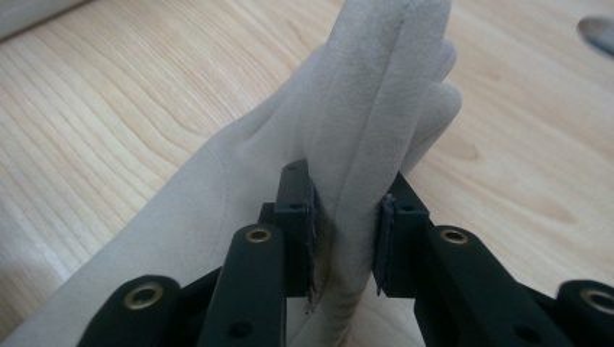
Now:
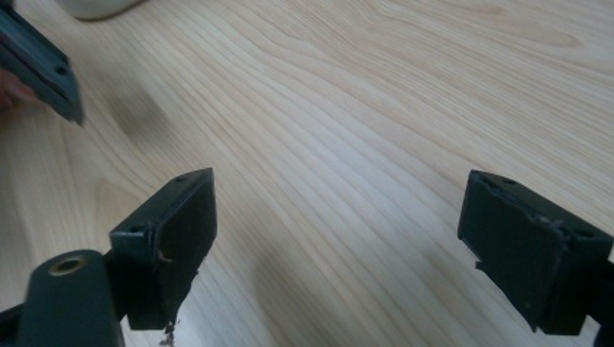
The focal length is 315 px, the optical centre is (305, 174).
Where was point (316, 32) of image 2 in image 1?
[218, 125]
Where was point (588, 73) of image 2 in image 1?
[489, 197]
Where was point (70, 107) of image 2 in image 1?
moved
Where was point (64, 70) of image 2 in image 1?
moved
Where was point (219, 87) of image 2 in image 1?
[89, 207]
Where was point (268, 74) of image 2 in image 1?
[156, 188]
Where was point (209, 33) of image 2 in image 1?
[79, 117]
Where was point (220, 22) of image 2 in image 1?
[96, 99]
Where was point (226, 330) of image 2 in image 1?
out of view
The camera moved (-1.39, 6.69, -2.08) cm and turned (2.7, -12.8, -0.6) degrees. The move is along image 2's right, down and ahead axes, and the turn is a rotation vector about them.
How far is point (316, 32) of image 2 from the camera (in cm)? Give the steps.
Same point in image 1: (218, 125)
Lens distortion: small
Corrected for the turn = (218, 125) rotated by (-2.7, 12.8, 0.6) degrees = (291, 141)
Disparity in y = 141 − 32 = 109 px
Pixels from centre = 141 − 174 = -33 px
Depth = (focal length × move down − pixels from centre × move ahead) / disparity = (315 × 6.69 − (-33) × (-2.08)) / 109 = (2107.35 − 68.64) / 109 = 2038.71 / 109 = 18.7 cm
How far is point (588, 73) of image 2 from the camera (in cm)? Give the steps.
Same point in image 1: (489, 197)
Lens distortion: small
Corrected for the turn = (489, 197) rotated by (-2.7, 12.8, 0.6) degrees = (601, 220)
Disparity in y = 220 − 73 = 147 px
Pixels from centre = 220 − 174 = 46 px
Depth = (focal length × move down − pixels from centre × move ahead) / disparity = (315 × 6.69 − 46 × (-2.08)) / 147 = (2107.35 − (-95.68)) / 147 = 2203.03 / 147 = 15.0 cm
